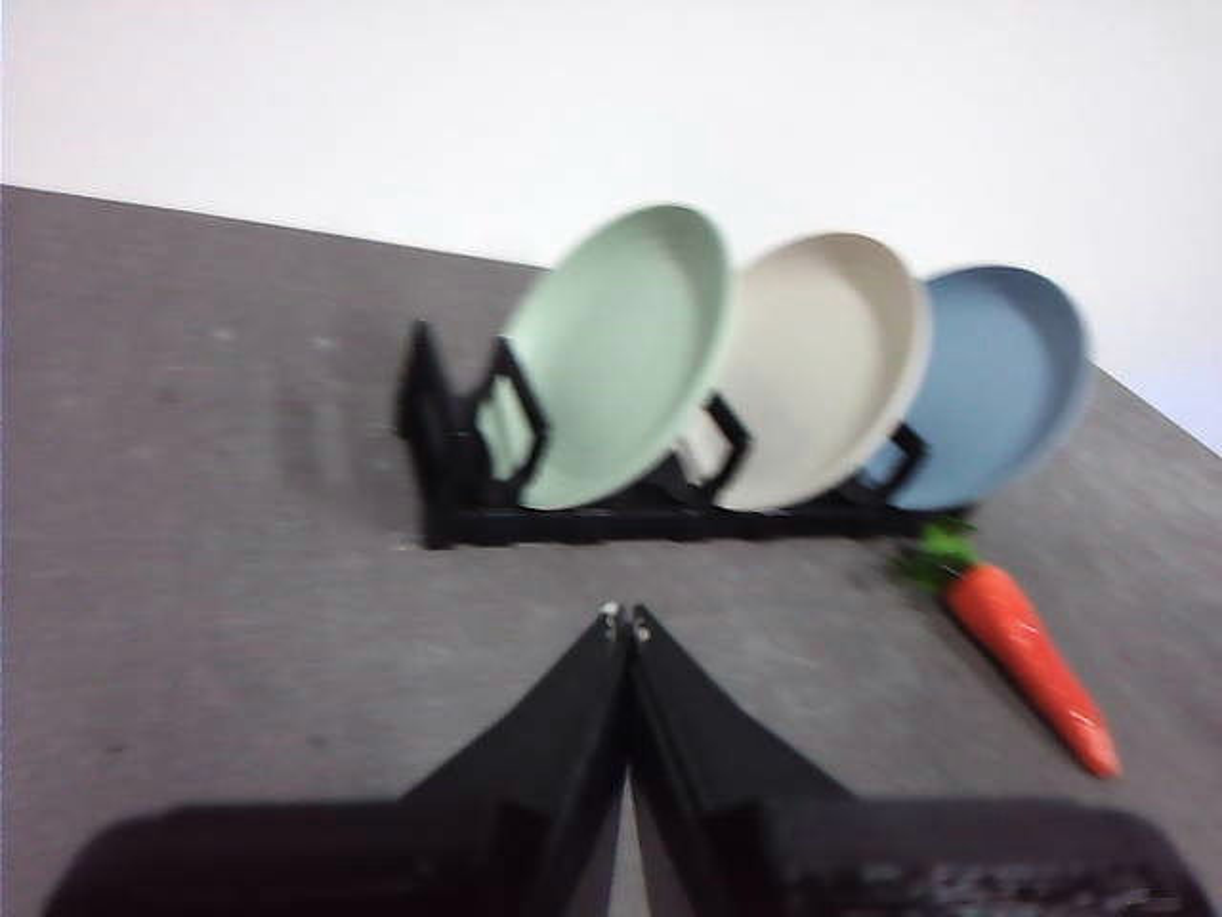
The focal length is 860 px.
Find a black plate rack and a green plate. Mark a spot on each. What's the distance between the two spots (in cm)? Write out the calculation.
Black plate rack: at (573, 516), depth ≈ 50.5 cm
Green plate: at (621, 348), depth ≈ 53.7 cm
Difference across the image ≈ 10.6 cm
Depth difference = 53.7 - 50.5 = 3.2 cm
Distance = √(difference across the image² + depth difference²) = √(10.6² + 3.2²) = 11.1 cm
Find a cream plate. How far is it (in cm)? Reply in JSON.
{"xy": [825, 363], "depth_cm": 56.2}
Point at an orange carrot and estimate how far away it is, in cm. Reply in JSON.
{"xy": [1028, 656], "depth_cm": 50.7}
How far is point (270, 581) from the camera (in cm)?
41.9
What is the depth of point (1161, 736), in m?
0.52
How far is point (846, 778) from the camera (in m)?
0.42
